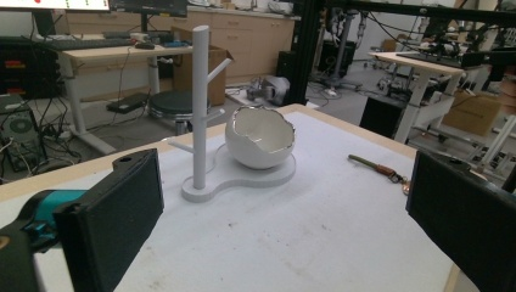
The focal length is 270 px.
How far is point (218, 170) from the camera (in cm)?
49.8
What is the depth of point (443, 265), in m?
0.372
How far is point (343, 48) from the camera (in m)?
3.640
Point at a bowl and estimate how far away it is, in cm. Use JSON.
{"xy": [261, 133], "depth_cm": 54.6}
